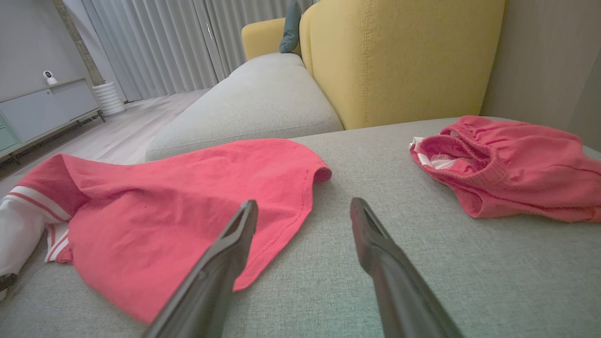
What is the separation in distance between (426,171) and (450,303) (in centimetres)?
14.3

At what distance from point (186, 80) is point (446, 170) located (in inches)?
162.40

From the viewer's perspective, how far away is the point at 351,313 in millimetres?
152

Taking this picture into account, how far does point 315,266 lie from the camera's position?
0.181 meters

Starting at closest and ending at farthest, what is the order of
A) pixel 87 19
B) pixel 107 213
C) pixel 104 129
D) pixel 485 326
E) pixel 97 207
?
pixel 485 326
pixel 107 213
pixel 97 207
pixel 104 129
pixel 87 19

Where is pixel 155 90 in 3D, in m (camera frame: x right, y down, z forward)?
(-2.261, -1.506, 3.548)

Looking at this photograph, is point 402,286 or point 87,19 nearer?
point 402,286

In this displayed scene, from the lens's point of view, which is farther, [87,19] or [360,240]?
[87,19]

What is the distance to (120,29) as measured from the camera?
309.4 centimetres

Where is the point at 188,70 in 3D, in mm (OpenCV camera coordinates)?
(-1686, -1755, 3431)

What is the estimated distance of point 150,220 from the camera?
8.17 inches

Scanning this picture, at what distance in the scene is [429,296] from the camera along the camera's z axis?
0.202ft

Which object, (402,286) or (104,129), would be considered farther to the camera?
(104,129)

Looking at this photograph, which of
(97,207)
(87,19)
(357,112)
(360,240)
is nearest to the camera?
(360,240)

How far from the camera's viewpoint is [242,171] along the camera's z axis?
0.300 meters

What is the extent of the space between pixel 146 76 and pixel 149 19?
772 mm

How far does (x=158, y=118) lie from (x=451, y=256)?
277.2 centimetres

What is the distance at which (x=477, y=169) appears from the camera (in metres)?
0.214

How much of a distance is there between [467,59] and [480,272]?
49.5 cm

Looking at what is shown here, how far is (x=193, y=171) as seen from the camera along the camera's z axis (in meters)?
0.290

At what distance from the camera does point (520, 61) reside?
43.3cm

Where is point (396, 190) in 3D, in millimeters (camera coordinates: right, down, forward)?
(101, 3, 243)

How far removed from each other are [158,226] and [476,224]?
0.278m
